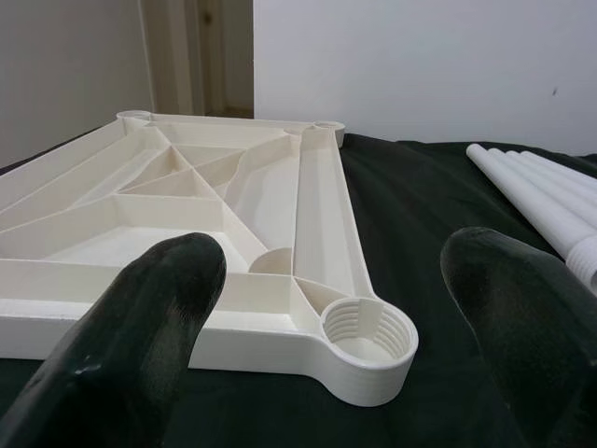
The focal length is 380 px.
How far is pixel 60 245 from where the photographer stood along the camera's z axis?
0.981 ft

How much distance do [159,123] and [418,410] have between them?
53.4 centimetres

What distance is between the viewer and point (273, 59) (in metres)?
0.64

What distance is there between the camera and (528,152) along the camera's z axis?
0.61m

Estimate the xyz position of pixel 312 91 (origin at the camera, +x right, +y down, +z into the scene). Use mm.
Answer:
(15, -230, 659)

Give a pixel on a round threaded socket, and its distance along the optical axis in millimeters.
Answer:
[367, 341], 215 millimeters

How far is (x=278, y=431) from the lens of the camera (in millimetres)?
178

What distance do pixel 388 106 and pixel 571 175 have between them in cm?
30.0

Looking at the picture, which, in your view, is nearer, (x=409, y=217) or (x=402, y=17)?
(x=409, y=217)

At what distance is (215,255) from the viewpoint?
0.312 feet

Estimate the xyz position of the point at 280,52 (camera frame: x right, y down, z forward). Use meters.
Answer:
(-0.040, -0.286, 0.630)

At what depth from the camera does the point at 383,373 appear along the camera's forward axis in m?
0.18

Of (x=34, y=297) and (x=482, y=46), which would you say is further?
(x=482, y=46)

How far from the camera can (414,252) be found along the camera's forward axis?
1.066ft

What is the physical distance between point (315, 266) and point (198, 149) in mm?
265

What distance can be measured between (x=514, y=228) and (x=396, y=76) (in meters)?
0.38

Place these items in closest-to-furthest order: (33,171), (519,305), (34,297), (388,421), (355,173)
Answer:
(519,305) < (388,421) < (34,297) < (33,171) < (355,173)

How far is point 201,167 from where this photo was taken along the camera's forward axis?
41.4 centimetres
